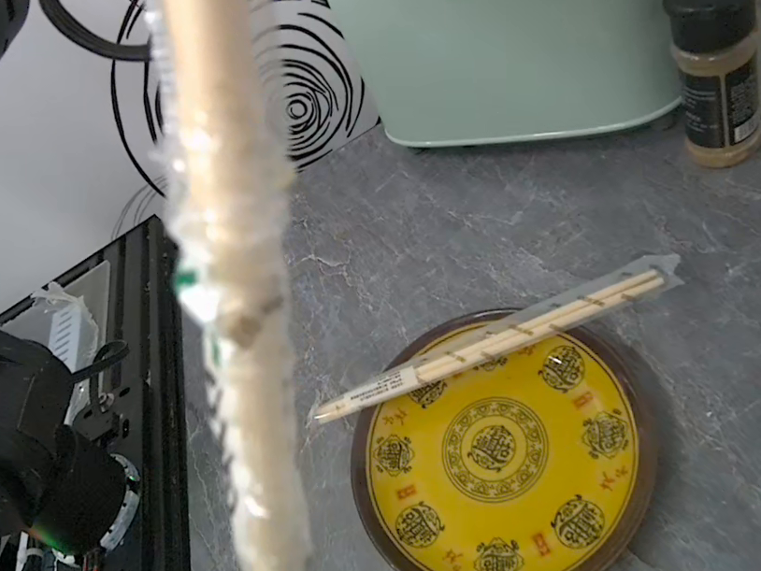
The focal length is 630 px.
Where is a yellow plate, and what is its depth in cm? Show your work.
Location: (504, 469)
Edges: (371, 537), (649, 431)
Apparent size = √((649 - 371)² + (537 - 431)²) = 298 px
Physical size ≈ 14.0 cm
Depth = focal length × physical size / apparent size = 630 × 14.0 / 298 = 29.6 cm
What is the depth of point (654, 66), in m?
0.36
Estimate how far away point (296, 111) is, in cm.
62.7
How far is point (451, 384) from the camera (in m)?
0.36
